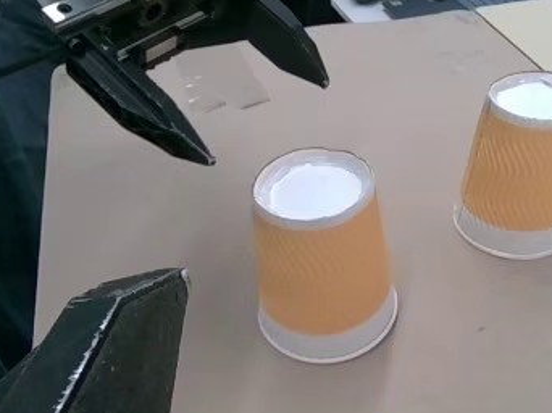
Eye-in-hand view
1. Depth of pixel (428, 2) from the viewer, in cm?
105.6 centimeters
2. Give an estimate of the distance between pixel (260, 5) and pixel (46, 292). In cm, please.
18.6 centimeters
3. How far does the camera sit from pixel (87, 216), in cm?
40.2 centimeters
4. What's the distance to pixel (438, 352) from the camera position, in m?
0.306 meters
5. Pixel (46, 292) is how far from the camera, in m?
0.351 meters
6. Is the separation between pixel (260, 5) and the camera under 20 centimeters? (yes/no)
No
